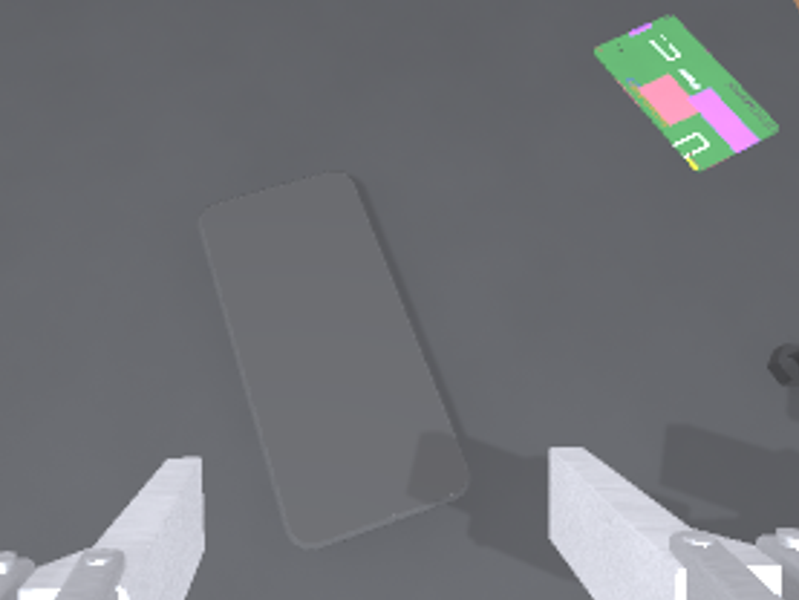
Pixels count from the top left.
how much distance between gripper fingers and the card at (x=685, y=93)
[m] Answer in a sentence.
The separation between the fingertips and the card at (x=685, y=93) measures 0.292 meters.
